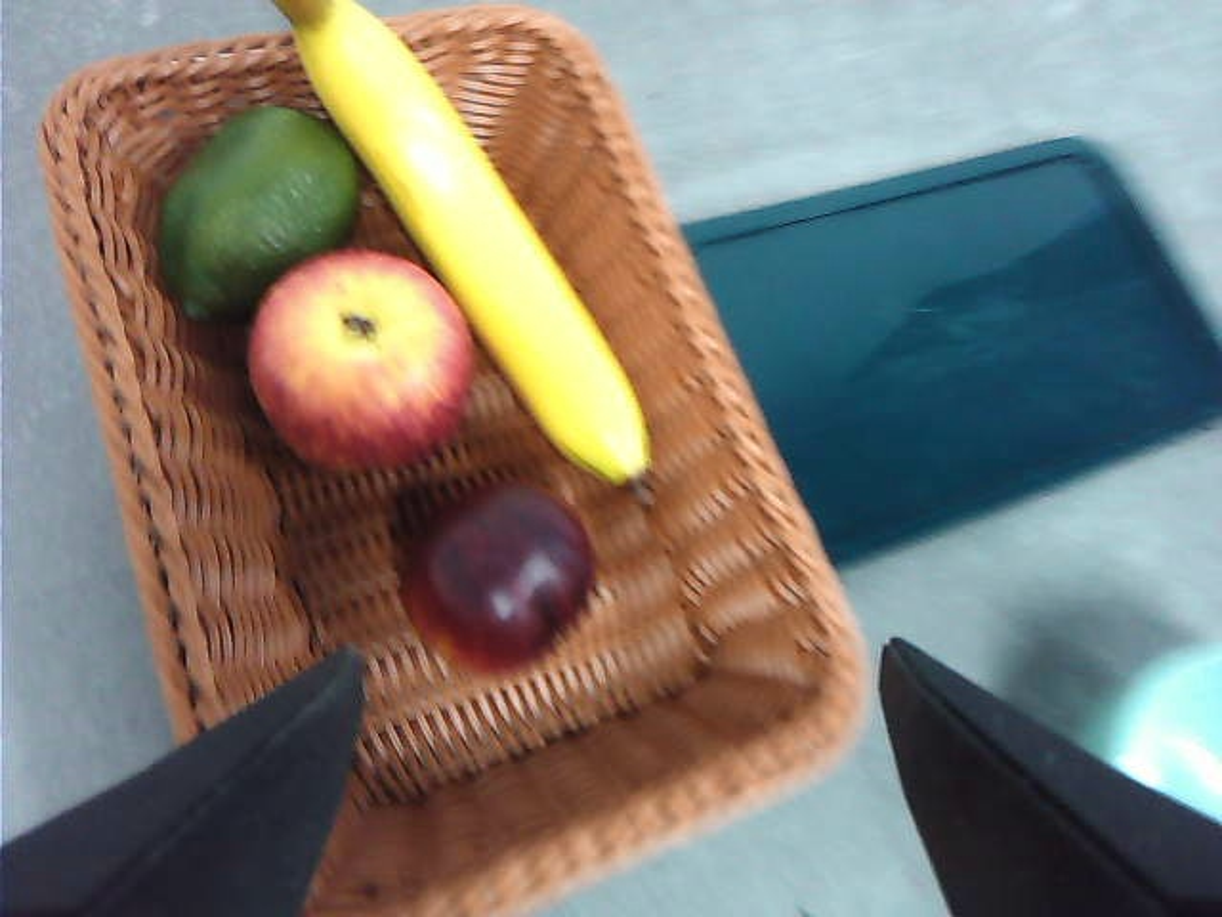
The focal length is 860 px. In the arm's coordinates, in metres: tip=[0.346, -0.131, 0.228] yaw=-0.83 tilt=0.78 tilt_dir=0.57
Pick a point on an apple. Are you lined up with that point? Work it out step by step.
Apple: at (363, 354)
Going straight down, the gripper lands at: (541, 764)
Gap right in the image ≈ -0.062 m
Gap up in the image ≈ 0.111 m
Image right, in the arm's axes = (cos(yaw), sin(yaw)) = (cos(-0.83), sin(-0.83)) = (0.675, -0.738)
Image up, in the arm's axes = (-sin(yaw), cos(yaw)) = (0.738, 0.675)
Move = gap right × image right + gap up × image up = -0.062 × (0.675, -0.738) + 0.111 × (0.738, 0.675) = (0.040, 0.121) m
New position = tip + move = (0.346, -0.131) + (0.040, 0.121) = (0.386, -0.010) m
Distance to move = √(0.040² + 0.121²) = 0.127 m
Lined up (within 0.02 m)? 0.127 ≥ 0.02, so no
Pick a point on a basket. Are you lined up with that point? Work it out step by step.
Basket: at (701, 688)
Going straight down, the gripper lands at: (541, 764)
Gap right in the image ≈ 0.056 m
Gap up in the image ≈ 0.026 m
Image right, in the arm's axes = (cos(yaw), sin(yaw)) = (cos(-0.83), sin(-0.83)) = (0.675, -0.738)
Image up, in the arm's axes = (-sin(yaw), cos(yaw)) = (0.738, 0.675)
Move = gap right × image right + gap up × image up = 0.056 × (0.675, -0.738) + 0.026 × (0.738, 0.675) = (0.057, -0.024) m
New position = tip + move = (0.346, -0.131) + (0.057, -0.024) = (0.403, -0.155) m
Distance to move = √(0.057² + (-0.024)²) = 0.062 m
Lined up (within 0.02 m)? 0.062 ≥ 0.02, so no
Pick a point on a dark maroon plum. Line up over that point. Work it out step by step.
Dark maroon plum: at (503, 574)
Going straight down, the gripper lands at: (541, 764)
Gap right in the image ≈ -0.016 m
Gap up in the image ≈ 0.049 m
Image right, in the arm's axes = (cos(yaw), sin(yaw)) = (cos(-0.83), sin(-0.83)) = (0.675, -0.738)
Image up, in the arm's axes = (-sin(yaw), cos(yaw)) = (0.738, 0.675)
Move = gap right × image right + gap up × image up = -0.016 × (0.675, -0.738) + 0.049 × (0.738, 0.675) = (0.025, 0.045) m
New position = tip + move = (0.346, -0.131) + (0.025, 0.045) = (0.371, -0.086) m
Distance to move = √(0.025² + 0.045²) = 0.051 m
Already lined up (within 0.02 m)? 0.051 ≥ 0.02, so no
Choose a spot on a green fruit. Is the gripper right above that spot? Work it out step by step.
Green fruit: at (264, 199)
Going straight down, the gripper lands at: (541, 764)
Gap right in the image ≈ -0.100 m
Gap up in the image ≈ 0.170 m
Image right, in the arm's axes = (cos(yaw), sin(yaw)) = (cos(-0.83), sin(-0.83)) = (0.675, -0.738)
Image up, in the arm's axes = (-sin(yaw), cos(yaw)) = (0.738, 0.675)
Move = gap right × image right + gap up × image up = -0.100 × (0.675, -0.738) + 0.170 × (0.738, 0.675) = (0.058, 0.189) m
New position = tip + move = (0.346, -0.131) + (0.058, 0.189) = (0.404, 0.058) m
Distance to move = √(0.058² + 0.189²) = 0.198 m
Lined up (within 0.02 m)? 0.198 ≥ 0.02, so no
